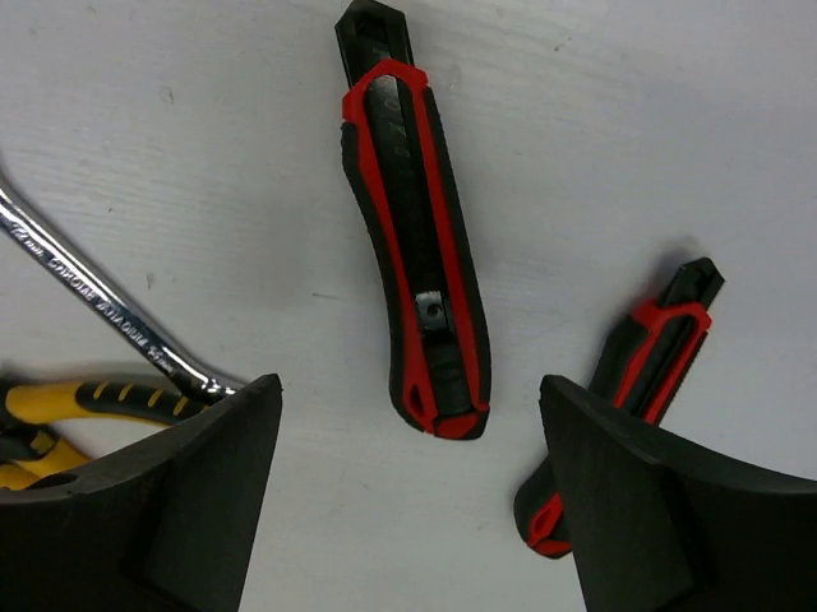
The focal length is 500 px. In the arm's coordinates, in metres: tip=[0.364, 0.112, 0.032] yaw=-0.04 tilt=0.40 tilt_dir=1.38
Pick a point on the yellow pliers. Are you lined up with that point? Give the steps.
Yellow pliers: pixel (35, 451)
Spot straight below the gripper: (402, 333)
Error right in the picture: about -0.145 m
Error up in the picture: about -0.049 m
Picture right, in the arm's axes = (cos(yaw), sin(yaw)) = (cos(-0.04), sin(-0.04)) = (0.999, -0.040)
Picture up, in the arm's axes = (-sin(yaw), cos(yaw)) = (0.040, 0.999)
Move = error right * picture right + error up * picture up = -0.145 * (0.999, -0.040) + (-0.049) * (0.040, 0.999) = (-0.147, -0.043) m
Goal = tip + move = (0.364, 0.112) + (-0.147, -0.043) = (0.217, 0.069) m
Length of the move = sqrt((-0.147)^2 + (-0.043)^2) = 0.153 m
Lined up (within 0.02 m)? 0.153 >= 0.02, so no
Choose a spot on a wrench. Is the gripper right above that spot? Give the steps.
Wrench: pixel (206, 385)
Spot straight below the gripper: (402, 333)
Error right in the picture: about -0.077 m
Error up in the picture: about -0.026 m
Picture right, in the arm's axes = (cos(yaw), sin(yaw)) = (cos(-0.04), sin(-0.04)) = (0.999, -0.040)
Picture up, in the arm's axes = (-sin(yaw), cos(yaw)) = (0.040, 0.999)
Move = error right * picture right + error up * picture up = -0.077 * (0.999, -0.040) + (-0.026) * (0.040, 0.999) = (-0.078, -0.023) m
Goal = tip + move = (0.364, 0.112) + (-0.078, -0.023) = (0.286, 0.089) m
Length of the move = sqrt((-0.078)^2 + (-0.023)^2) = 0.081 m
Lined up (within 0.02 m)? 0.081 >= 0.02, so no
